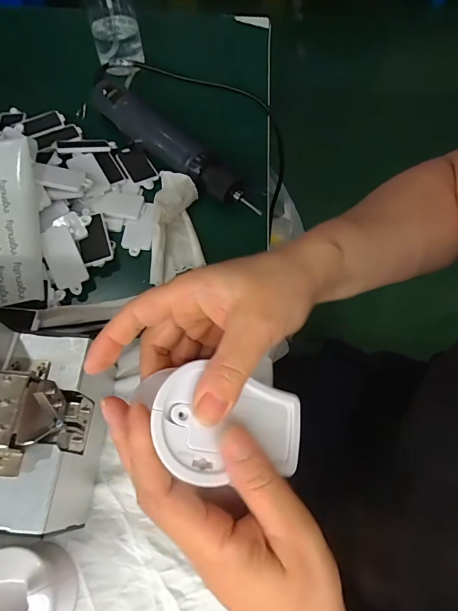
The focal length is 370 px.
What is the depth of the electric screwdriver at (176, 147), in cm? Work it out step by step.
Opposite edges: (94, 87), (261, 214)
True size across the line of sight ~ 24.3 cm
Apparent size = sqrt((261 - 94)**2 + (214 - 87)**2) = 210 px
Distance = focal length * true size / apparent size = 370 * 24.3 / 210 = 42.8 cm
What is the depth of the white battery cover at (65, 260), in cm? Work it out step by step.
Opposite edges: (49, 227), (78, 295)
True size across the line of sight ~ 7.3 cm
Apparent size = sqrt((78 - 49)**2 + (295 - 227)**2) = 74 px
Distance = focal length * true size / apparent size = 370 * 7.3 / 74 = 36.5 cm
